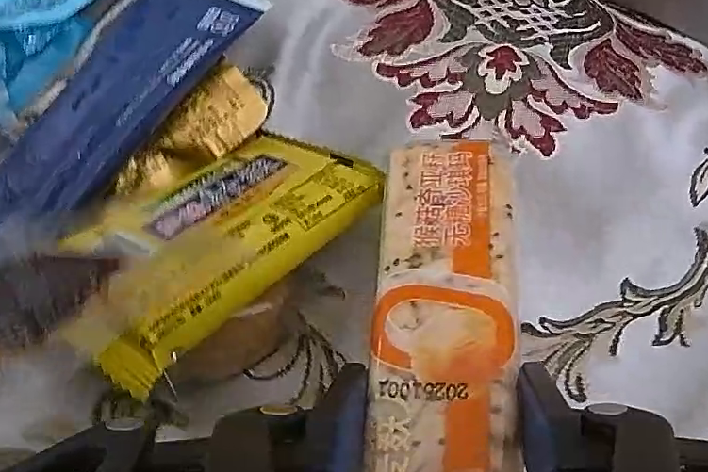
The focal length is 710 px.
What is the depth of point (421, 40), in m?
0.26
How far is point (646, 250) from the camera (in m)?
0.24
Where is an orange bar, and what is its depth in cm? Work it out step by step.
Pixel: (443, 317)
Endpoints: (370, 356), (519, 356)
Apparent span = 519 - 370 = 149 px
Actual span ≈ 3.0 cm
Depth = focal length * actual span / apparent span = 710 * 3.0 / 149 = 14.3 cm
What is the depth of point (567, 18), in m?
0.27
